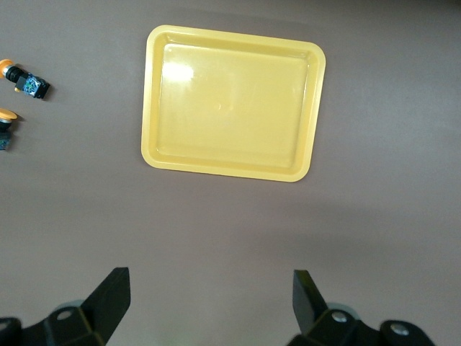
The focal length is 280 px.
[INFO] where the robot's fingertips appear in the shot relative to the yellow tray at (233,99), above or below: Below
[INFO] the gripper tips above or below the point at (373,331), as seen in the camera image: Above
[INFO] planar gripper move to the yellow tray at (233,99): Right: 1.6 centimeters / up: 16.2 centimeters
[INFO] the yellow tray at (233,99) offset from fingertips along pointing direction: 41.2 centimeters
